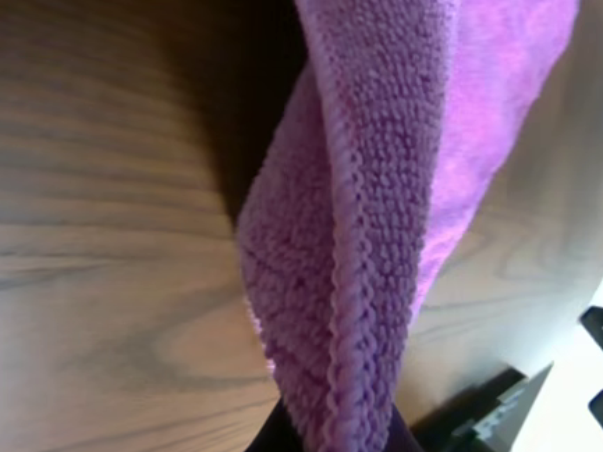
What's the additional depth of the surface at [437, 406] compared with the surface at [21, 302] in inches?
12.3 inches.
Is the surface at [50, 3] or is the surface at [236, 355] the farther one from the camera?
The surface at [236, 355].
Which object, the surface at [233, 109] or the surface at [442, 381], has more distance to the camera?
The surface at [442, 381].
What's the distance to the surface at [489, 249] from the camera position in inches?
14.4 inches.
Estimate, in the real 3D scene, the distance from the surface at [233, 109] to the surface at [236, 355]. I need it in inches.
4.5 inches.
